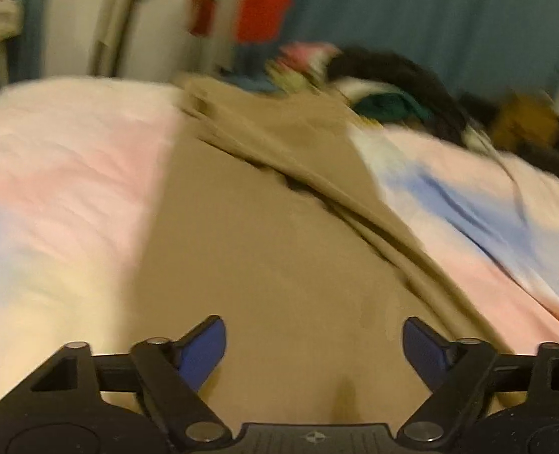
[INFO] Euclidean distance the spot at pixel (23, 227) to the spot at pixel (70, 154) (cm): 13.4
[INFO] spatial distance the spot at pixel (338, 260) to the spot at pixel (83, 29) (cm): 168.5
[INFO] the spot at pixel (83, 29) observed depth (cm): 134.8
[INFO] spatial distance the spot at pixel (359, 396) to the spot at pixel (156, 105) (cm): 50.1
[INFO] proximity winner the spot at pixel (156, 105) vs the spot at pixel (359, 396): spot at pixel (359, 396)
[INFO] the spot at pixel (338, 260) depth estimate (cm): 33.5
